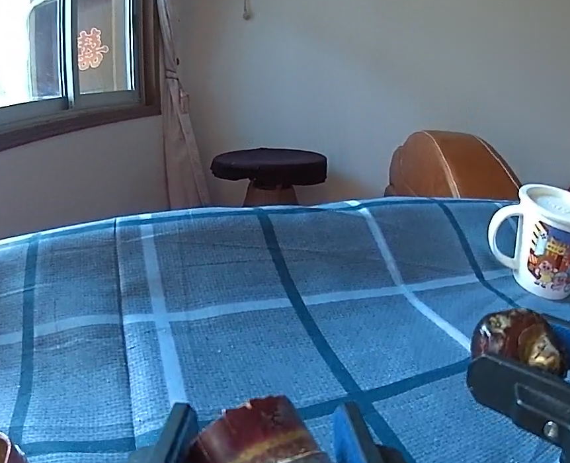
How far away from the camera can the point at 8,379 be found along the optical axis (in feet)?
0.699

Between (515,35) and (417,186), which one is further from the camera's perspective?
(515,35)

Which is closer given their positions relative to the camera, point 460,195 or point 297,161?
point 460,195

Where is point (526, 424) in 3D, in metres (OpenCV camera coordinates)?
(0.071, 0.052, 0.092)

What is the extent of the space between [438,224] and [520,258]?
9.6 centimetres

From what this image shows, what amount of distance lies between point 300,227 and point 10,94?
1445 millimetres

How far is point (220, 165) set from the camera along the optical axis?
201.1cm

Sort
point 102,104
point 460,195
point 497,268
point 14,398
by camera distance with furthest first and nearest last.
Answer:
1. point 102,104
2. point 460,195
3. point 497,268
4. point 14,398

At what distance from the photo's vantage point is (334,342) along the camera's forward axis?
0.274 meters

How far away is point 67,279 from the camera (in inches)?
11.22

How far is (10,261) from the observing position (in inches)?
11.20

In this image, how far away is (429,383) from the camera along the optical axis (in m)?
0.232

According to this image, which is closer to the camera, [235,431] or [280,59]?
[235,431]

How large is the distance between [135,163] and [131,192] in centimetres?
15.8

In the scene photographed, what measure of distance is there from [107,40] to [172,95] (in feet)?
1.666

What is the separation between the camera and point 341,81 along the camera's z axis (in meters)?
2.285

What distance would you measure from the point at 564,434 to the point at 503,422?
0.141m

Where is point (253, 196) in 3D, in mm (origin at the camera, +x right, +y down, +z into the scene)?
(-161, -182, 2097)

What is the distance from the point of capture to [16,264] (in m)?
0.284

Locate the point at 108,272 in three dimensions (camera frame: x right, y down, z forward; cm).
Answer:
(-14.0, 2.9, 29.9)

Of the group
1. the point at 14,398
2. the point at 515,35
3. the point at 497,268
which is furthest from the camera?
the point at 515,35

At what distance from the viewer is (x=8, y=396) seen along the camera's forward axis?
0.199 m

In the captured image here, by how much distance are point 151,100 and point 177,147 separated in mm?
317
